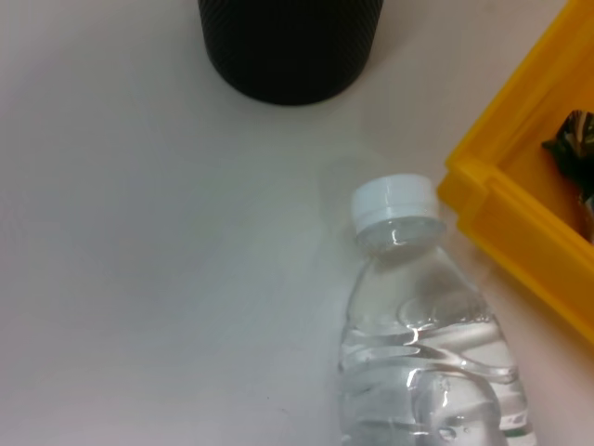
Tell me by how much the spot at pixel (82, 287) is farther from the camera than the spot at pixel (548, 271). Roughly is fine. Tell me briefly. By about 3 cm.
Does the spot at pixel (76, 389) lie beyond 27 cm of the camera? No.
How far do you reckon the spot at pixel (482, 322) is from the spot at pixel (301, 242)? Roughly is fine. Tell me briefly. Somewhere around 8 cm.
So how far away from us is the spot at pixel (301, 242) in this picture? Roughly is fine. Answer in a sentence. That's 24 cm.
